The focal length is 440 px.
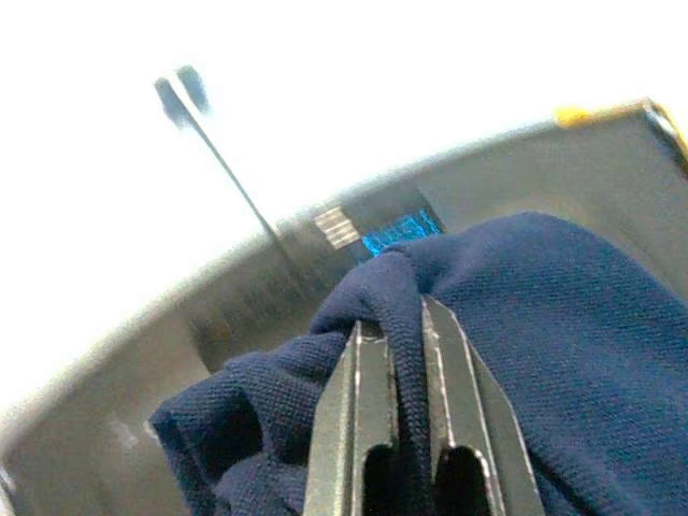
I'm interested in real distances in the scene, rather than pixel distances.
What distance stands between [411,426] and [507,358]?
3.7 centimetres

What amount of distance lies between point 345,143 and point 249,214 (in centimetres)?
13.2

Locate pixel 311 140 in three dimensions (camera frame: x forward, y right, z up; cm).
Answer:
(49.0, -4.3, 13.1)

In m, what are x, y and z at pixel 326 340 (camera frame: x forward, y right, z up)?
(0.101, -0.005, -0.019)

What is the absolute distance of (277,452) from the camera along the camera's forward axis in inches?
3.43

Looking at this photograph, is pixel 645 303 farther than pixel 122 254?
No

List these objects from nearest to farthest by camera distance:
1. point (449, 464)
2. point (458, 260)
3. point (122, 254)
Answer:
point (449, 464), point (458, 260), point (122, 254)

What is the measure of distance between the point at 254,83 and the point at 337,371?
484 millimetres

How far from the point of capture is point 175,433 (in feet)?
0.313

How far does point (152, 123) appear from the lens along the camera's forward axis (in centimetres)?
49.6

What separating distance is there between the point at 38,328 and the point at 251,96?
0.352 meters

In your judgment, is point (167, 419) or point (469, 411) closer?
point (469, 411)

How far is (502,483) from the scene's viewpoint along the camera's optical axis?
0.062 meters

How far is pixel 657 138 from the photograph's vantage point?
464 mm

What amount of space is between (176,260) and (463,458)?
466 mm

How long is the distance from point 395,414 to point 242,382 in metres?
0.035

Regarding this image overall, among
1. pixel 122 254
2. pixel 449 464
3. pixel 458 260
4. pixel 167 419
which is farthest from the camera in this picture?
pixel 122 254

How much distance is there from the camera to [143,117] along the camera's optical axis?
49.8 cm

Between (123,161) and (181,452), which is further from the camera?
(123,161)

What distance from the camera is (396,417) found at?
0.071 metres

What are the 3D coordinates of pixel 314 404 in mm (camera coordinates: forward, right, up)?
(89, -7, -30)

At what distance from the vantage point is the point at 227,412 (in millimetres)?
92

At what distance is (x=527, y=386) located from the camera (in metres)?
0.095
